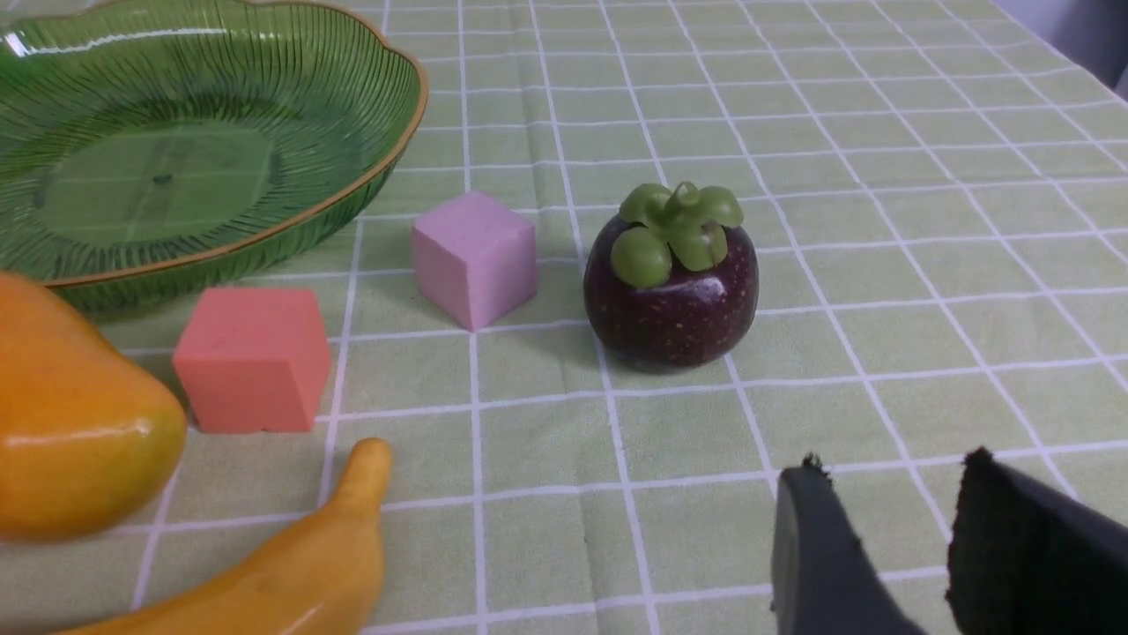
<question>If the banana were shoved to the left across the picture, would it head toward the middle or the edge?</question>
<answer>the edge</answer>
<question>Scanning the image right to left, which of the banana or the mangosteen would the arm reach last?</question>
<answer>the banana</answer>
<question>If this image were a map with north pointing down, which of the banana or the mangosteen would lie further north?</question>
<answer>the banana</answer>
